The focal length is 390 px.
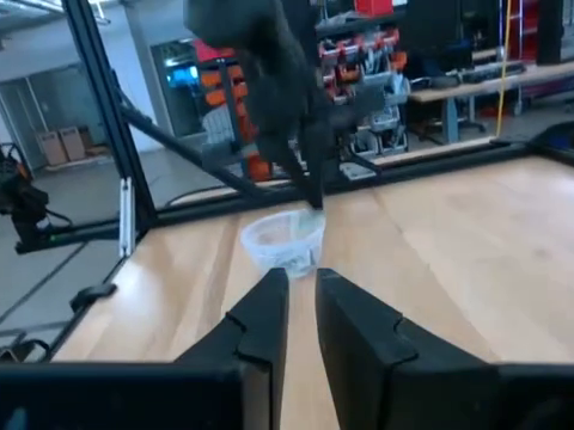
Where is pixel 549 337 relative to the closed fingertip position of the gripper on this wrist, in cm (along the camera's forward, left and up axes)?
(20.7, -20.3, -7.8)

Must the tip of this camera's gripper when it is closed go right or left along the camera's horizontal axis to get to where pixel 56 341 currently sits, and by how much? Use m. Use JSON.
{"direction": "left", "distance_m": 0.271}

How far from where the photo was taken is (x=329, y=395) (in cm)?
29.6

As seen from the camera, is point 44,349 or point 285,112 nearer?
point 285,112

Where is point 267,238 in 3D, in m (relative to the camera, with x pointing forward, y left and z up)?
(0.515, 0.028, -0.031)

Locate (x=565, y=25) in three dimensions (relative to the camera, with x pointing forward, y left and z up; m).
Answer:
(2.185, -1.497, 1.025)

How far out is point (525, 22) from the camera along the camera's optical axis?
3013 millimetres

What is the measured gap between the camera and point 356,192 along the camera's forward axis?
2.323 feet

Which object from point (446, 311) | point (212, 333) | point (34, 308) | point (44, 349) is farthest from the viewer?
point (34, 308)

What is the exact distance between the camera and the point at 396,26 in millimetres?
2126

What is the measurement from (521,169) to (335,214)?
12.71 inches

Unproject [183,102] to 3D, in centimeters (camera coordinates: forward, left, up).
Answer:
(486.1, 133.1, 144.3)

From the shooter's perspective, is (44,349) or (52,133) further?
(52,133)

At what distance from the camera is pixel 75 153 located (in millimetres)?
4817

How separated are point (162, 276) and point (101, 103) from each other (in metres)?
0.330

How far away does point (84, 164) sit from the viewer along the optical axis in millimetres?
5016

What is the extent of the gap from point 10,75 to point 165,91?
1.907 m

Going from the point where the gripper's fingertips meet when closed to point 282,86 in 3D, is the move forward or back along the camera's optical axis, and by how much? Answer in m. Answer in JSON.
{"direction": "forward", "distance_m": 0.207}

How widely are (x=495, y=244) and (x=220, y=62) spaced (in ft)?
6.965

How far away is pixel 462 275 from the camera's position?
16.36 inches

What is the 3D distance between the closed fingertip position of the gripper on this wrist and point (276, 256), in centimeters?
34.2

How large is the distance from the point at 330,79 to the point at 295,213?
70.86 inches

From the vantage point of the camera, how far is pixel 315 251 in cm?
46.4

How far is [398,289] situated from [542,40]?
2.554 metres

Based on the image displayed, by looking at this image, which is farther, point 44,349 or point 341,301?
point 44,349

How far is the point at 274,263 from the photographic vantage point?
457 millimetres

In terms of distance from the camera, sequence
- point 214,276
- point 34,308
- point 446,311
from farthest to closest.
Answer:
point 34,308, point 214,276, point 446,311
